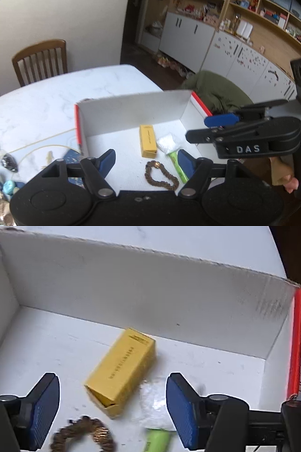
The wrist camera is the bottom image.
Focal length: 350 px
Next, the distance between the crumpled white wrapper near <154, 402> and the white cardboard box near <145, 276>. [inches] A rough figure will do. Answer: 4
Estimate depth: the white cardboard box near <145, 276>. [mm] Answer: 294
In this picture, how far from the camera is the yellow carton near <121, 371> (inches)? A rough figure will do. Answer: 11
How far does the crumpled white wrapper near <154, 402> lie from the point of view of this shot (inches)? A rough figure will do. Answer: 11
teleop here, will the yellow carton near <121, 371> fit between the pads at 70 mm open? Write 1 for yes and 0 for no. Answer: 1
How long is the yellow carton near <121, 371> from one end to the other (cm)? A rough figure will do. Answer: 8
